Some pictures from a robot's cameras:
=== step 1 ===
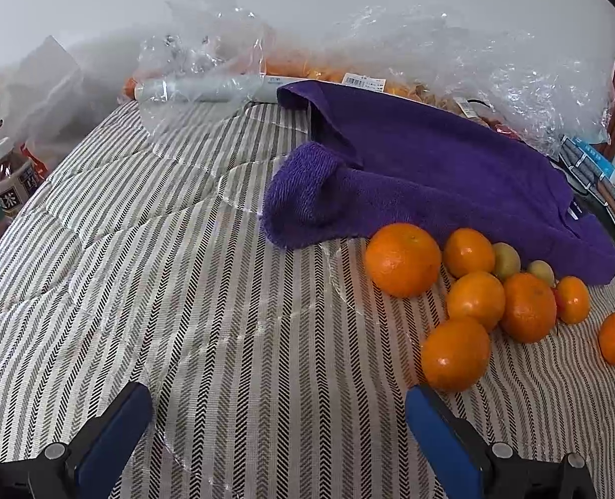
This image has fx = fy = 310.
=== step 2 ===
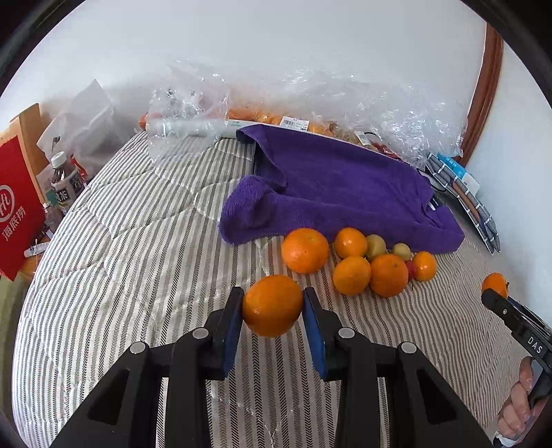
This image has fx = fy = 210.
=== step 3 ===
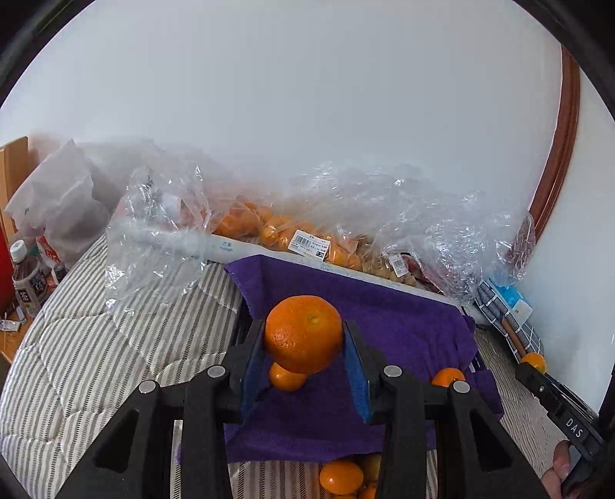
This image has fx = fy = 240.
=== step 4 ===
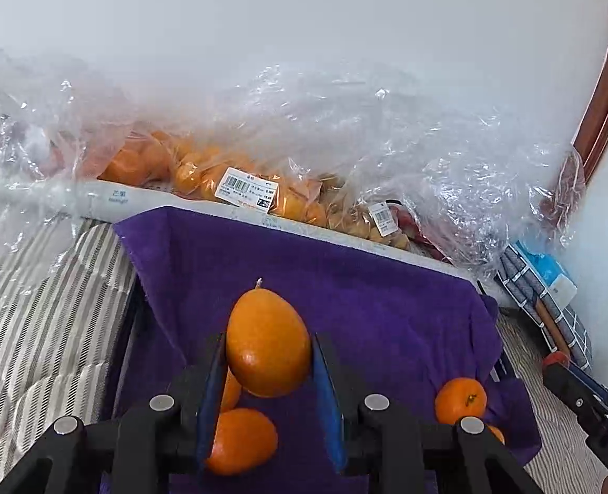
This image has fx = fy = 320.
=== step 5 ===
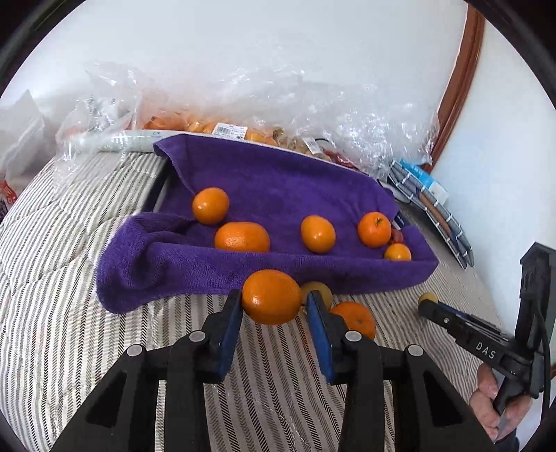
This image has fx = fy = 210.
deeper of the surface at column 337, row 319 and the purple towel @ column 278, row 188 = purple towel @ column 278, row 188
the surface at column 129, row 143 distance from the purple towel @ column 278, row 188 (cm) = 22.6
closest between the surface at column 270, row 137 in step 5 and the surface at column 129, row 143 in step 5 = surface at column 129, row 143 in step 5
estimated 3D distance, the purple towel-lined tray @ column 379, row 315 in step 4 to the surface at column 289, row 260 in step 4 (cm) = 9.4
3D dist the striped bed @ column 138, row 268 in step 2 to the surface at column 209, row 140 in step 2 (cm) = 20.8
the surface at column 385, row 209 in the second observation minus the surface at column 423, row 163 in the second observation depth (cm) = -8.7
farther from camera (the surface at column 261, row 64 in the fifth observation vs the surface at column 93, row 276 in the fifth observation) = surface at column 261, row 64 in the fifth observation
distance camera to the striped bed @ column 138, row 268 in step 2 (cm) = 15.3
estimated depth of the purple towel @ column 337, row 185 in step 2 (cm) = 28.7
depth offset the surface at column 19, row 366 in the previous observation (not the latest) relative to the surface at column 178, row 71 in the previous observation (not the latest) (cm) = -17.5
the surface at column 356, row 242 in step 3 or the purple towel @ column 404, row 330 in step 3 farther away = surface at column 356, row 242 in step 3
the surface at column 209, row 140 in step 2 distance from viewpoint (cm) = 27.4
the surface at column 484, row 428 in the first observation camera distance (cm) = 10.7
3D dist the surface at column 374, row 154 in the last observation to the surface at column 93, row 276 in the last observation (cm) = 46.4
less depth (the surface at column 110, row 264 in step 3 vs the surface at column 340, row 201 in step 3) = surface at column 110, row 264 in step 3
